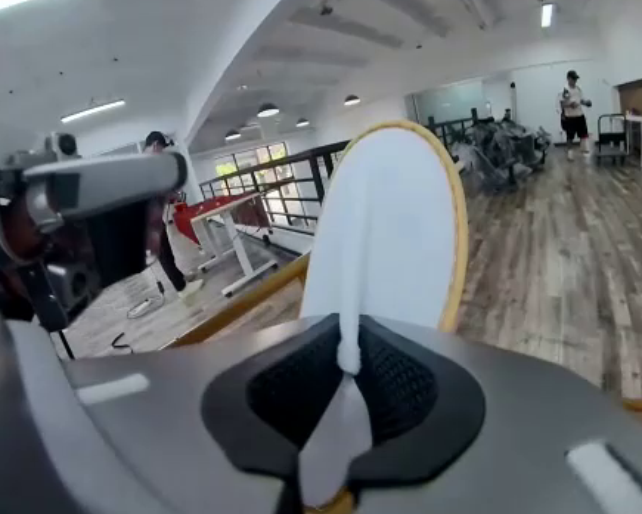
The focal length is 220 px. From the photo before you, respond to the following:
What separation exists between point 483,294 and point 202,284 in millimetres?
2476

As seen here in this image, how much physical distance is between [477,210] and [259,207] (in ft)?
7.286

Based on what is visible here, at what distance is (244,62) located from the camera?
5.721 feet

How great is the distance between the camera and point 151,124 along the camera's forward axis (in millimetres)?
3774

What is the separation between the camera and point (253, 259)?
2576 mm

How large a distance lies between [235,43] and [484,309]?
2951mm

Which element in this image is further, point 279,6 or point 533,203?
point 533,203

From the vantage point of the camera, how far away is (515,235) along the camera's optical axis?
1.423 metres

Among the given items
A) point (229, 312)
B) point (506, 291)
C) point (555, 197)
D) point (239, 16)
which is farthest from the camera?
point (555, 197)

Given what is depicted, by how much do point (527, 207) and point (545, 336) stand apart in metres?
1.654

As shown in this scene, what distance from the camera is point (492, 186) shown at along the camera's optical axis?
7.239ft

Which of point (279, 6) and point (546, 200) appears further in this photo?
point (546, 200)

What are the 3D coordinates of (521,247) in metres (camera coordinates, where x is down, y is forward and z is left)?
(0.005, 1.288, -1.479)

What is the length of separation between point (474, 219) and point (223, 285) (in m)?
2.562

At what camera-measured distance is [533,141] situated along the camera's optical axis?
6.691 feet

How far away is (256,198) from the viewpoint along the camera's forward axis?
6.041ft

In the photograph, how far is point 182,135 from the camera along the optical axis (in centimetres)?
419.4

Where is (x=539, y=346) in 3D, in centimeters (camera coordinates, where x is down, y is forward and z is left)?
(46.6, 72.8, -94.2)

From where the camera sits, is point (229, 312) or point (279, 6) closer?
point (229, 312)

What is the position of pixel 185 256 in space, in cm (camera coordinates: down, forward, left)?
(5.9, 331.9, 211.2)

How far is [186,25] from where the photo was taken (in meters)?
2.112

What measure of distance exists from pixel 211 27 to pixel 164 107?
113.65 inches

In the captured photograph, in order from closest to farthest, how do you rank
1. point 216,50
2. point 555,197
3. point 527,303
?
point 527,303 < point 555,197 < point 216,50
